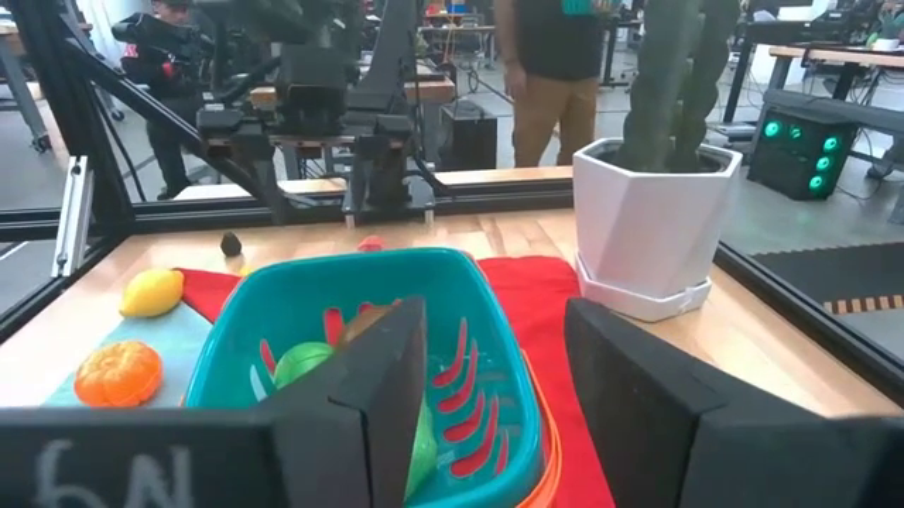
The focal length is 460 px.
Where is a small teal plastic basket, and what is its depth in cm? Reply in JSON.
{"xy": [302, 291], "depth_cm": 35.0}
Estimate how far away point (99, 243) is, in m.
0.579
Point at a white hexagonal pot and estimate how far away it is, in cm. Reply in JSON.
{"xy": [651, 213], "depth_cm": 37.7}
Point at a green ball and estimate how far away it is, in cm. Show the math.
Location: (308, 353)
Edges: (274, 377), (324, 343)
Size in the image = √((324 − 274)² + (377 − 343)²) = 60 px
Actual size ≈ 4.0 cm
Distance = focal length × actual size / size in the image = 460 × 4.0 / 60 = 30.7 cm
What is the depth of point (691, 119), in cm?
37.7
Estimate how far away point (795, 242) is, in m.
2.503
